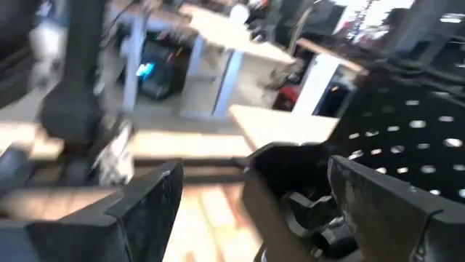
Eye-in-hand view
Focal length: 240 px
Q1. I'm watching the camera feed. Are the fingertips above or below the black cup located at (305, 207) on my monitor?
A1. above

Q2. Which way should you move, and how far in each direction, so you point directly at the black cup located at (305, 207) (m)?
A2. right by 0.048 m; down by 0.068 m

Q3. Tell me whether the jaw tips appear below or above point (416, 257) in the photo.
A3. above

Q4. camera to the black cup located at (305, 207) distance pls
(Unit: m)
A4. 0.188 m

